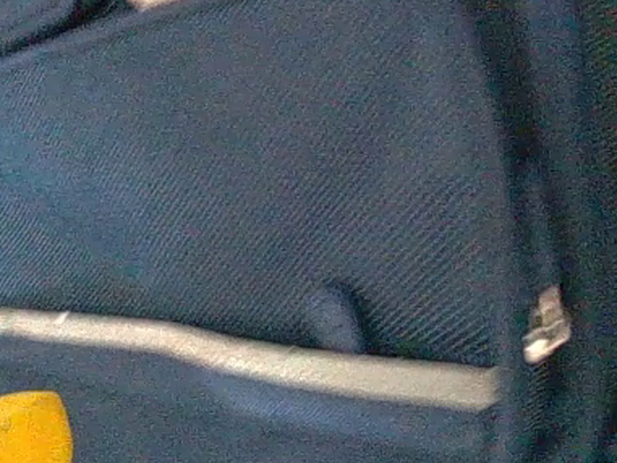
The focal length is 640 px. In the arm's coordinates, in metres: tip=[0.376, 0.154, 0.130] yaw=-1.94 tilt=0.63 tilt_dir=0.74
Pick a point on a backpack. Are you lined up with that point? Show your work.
Backpack: pixel (363, 214)
Going straight down, the gripper lands at: (507, 307)
Error right in the image ≈ -0.035 m
Error up in the image ≈ 0.019 m
Image right, in the arm's axes = (cos(yaw), sin(yaw)) = (cos(-1.94), sin(-1.94)) = (-0.361, -0.933)
Image up, in the arm's axes = (-sin(yaw), cos(yaw)) = (0.933, -0.361)
Move = error right × image right + error up × image up = -0.035 × (-0.361, -0.933) + 0.019 × (0.933, -0.361) = (0.030, 0.026) m
Target = tip + move = (0.376, 0.154) + (0.030, 0.026) = (0.406, 0.180) m
Distance to move = √(0.030² + 0.026²) = 0.040 m
Lined up (within 0.02 m)? 0.040 ≥ 0.02, so no
